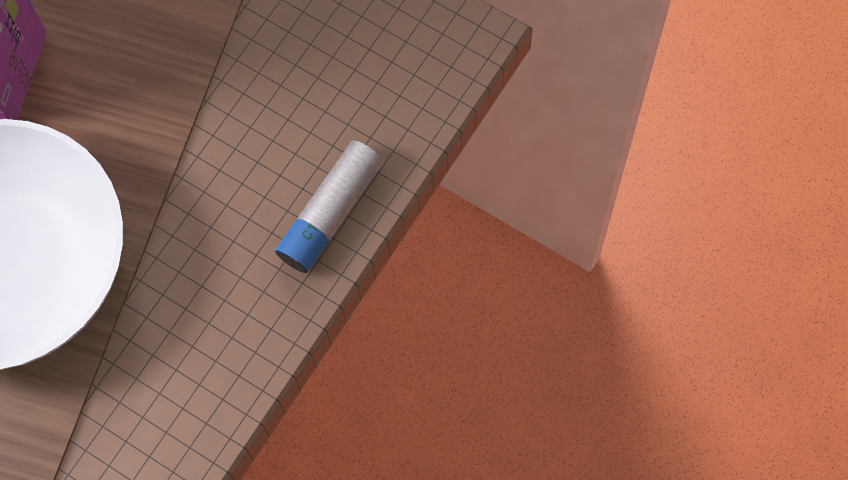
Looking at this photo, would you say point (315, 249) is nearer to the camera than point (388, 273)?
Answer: Yep.
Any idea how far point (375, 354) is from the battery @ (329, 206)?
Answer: That's roughly 87.1 cm.
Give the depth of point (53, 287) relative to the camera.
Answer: Approximately 71.7 cm.
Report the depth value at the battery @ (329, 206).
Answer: Its depth is about 71.5 cm.
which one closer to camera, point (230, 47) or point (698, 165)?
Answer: Point (230, 47), by the look of it.
